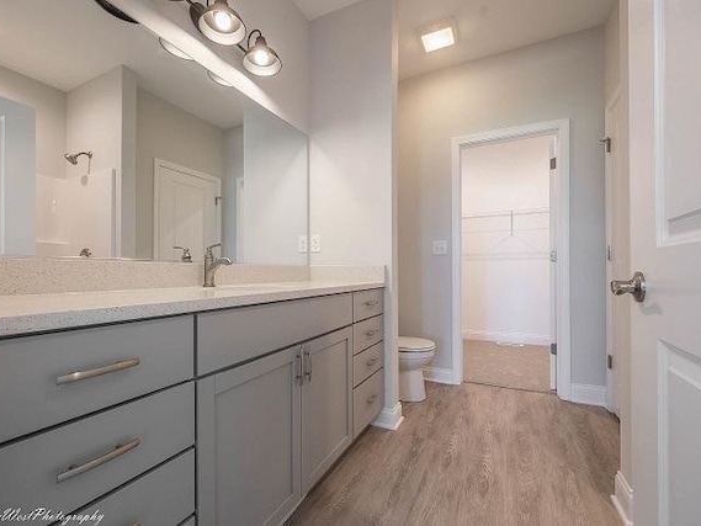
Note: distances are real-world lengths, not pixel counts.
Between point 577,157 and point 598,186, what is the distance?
0.25m

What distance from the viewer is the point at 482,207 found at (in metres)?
4.06

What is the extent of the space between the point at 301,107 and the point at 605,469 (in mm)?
2525

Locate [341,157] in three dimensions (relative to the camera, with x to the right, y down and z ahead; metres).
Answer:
(-0.06, -0.67, 2.02)

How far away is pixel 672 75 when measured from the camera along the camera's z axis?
576mm

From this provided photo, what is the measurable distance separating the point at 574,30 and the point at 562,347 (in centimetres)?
225

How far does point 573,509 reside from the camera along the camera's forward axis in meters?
1.26

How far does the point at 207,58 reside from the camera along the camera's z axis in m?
1.45

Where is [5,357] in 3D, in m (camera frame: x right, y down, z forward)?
(-0.53, 0.15, 0.47)

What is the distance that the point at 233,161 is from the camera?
1680 mm

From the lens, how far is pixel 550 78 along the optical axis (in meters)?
2.37

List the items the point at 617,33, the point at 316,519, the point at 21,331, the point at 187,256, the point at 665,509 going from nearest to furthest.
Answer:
the point at 21,331 → the point at 665,509 → the point at 316,519 → the point at 187,256 → the point at 617,33

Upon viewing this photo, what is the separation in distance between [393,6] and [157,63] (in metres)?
1.43

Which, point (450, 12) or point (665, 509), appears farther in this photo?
point (450, 12)

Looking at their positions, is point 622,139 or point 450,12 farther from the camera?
point 450,12

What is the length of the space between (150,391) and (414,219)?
2.34 m

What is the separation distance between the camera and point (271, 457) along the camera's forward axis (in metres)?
1.00

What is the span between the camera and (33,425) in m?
0.50

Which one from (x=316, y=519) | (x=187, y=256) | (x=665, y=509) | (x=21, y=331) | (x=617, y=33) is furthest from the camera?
(x=617, y=33)

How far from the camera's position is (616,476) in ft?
4.37

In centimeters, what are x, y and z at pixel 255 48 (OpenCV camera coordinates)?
(-47, -105, 154)

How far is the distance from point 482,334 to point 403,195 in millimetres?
2250

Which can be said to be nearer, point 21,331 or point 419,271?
point 21,331
